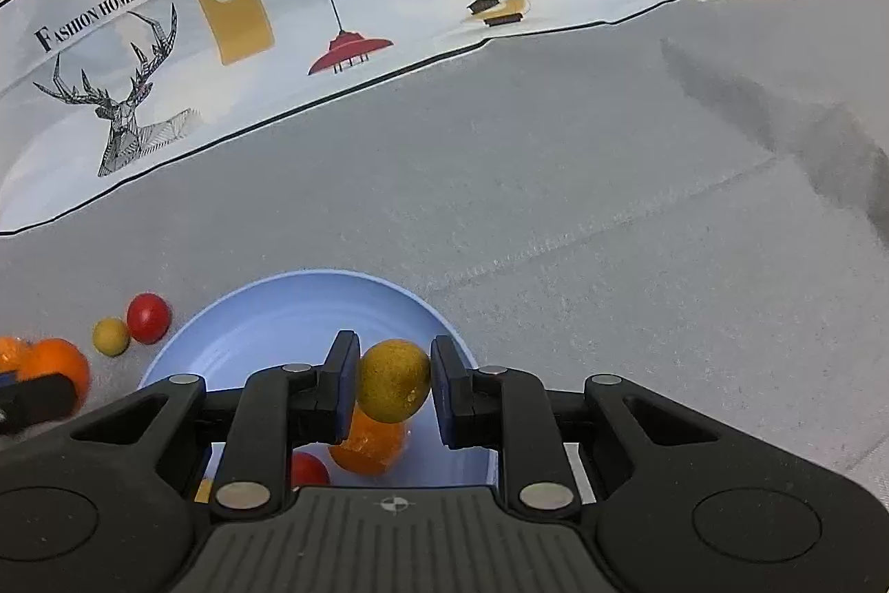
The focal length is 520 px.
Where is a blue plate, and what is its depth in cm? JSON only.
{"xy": [284, 318], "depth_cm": 28.7}
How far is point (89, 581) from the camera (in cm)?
3.6
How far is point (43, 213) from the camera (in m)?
0.443
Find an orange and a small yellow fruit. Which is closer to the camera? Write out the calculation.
Orange: at (50, 355), depth: about 17.9 cm
Small yellow fruit: at (394, 371), depth: about 13.3 cm
Comparison: 13.3 < 17.9
Closer to the camera: small yellow fruit
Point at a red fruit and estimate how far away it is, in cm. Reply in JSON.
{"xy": [150, 315], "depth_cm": 31.2}
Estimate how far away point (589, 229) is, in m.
0.286
